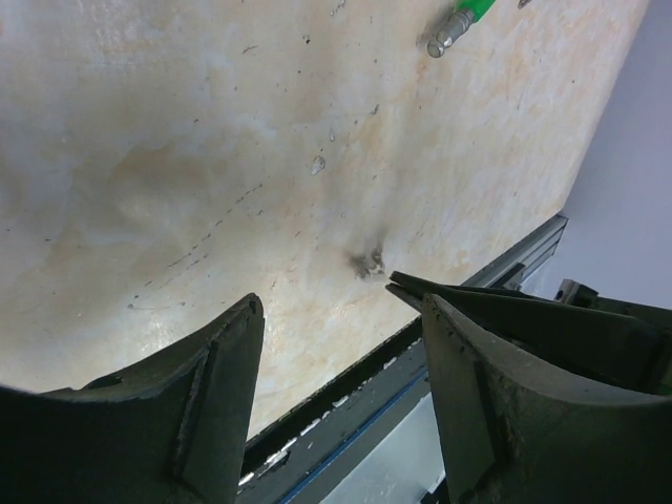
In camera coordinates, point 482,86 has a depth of 27.8 cm.
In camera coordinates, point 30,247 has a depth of 11.4 cm.
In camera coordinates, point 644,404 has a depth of 4.1 cm.
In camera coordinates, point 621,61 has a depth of 54.8 cm.
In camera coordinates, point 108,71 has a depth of 11.0 cm.
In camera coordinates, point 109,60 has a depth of 10.9 cm.
